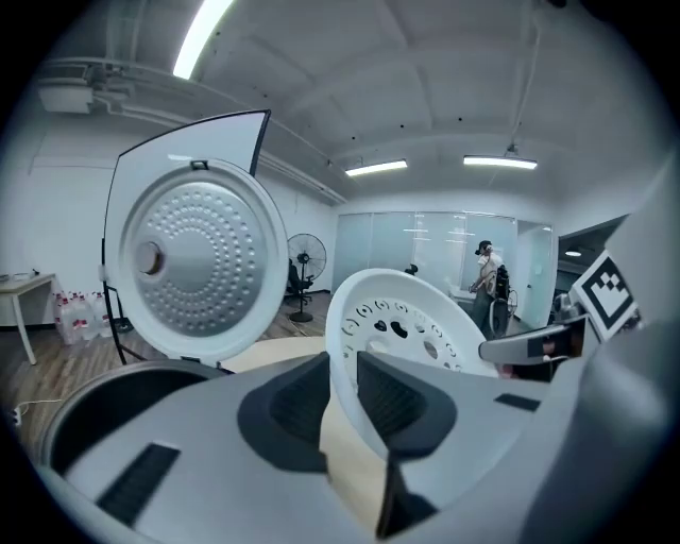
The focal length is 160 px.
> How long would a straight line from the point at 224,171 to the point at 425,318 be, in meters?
About 0.316 m.
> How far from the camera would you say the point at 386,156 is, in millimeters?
About 3169 mm.
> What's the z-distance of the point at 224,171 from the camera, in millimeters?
About 155 mm.
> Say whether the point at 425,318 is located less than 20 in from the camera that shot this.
Yes.
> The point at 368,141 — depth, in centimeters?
About 278.4 cm.
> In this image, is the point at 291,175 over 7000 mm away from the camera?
No.
